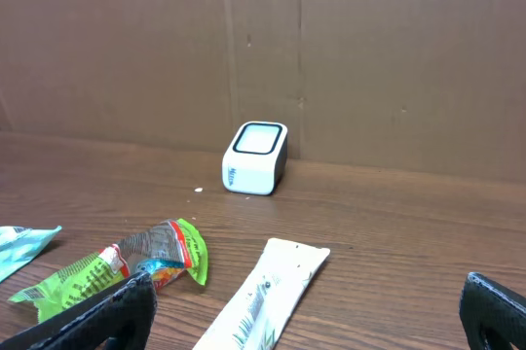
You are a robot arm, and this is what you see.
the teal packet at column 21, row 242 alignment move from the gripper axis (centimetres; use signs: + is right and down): (-33.0, 15.2)
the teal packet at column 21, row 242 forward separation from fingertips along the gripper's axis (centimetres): 22.2
